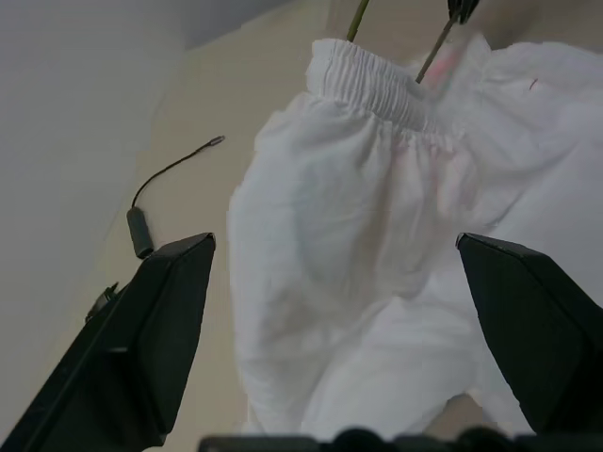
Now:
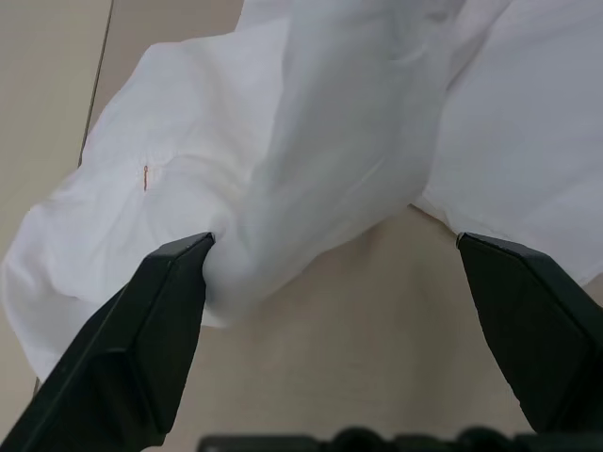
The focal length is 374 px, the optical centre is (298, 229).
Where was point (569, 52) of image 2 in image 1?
[595, 225]
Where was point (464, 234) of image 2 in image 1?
on the gripper
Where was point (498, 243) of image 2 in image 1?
on the gripper
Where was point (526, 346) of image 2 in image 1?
on the gripper
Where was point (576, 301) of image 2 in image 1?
on the gripper
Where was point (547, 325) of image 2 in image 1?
on the gripper
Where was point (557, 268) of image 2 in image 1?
on the gripper
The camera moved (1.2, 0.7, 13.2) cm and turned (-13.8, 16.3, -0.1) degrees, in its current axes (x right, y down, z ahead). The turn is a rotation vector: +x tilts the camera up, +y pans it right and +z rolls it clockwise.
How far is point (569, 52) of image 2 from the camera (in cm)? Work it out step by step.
In image 1: (595, 225)
Lens distortion: too large to triangulate
Depth ≈ 15.1 cm
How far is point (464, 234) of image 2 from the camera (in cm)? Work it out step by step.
In image 1: it moves with the camera, so can't triangulate
Depth ≈ 10.1 cm
